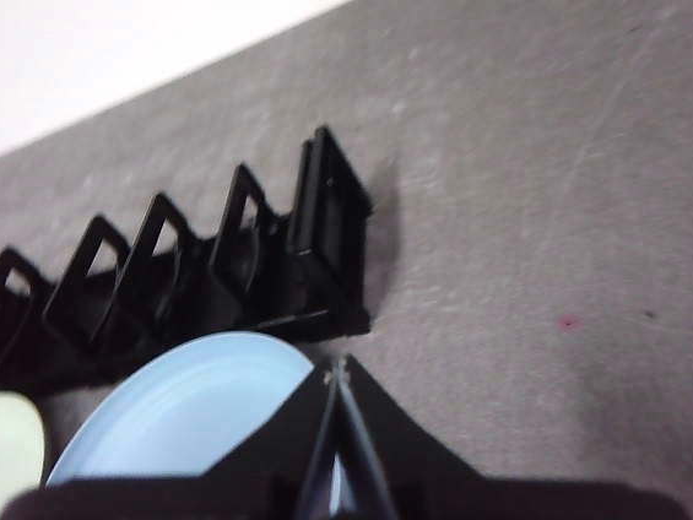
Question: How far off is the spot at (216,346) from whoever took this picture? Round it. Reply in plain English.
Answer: Somewhere near 34 cm.

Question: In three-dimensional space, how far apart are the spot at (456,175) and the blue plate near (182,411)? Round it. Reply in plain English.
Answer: Roughly 25 cm.

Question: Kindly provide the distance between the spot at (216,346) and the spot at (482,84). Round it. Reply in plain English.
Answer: They're about 30 cm apart.

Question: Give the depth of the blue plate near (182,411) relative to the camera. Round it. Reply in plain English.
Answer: Approximately 35 cm.

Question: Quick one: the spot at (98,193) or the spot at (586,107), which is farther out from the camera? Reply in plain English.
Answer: Farther: the spot at (98,193)

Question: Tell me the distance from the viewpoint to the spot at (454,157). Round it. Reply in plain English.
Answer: About 41 cm.

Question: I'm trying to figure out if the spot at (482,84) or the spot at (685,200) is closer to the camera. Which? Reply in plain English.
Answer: The spot at (685,200) is nearer.

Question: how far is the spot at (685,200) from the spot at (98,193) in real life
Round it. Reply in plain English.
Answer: My estimate is 58 cm.

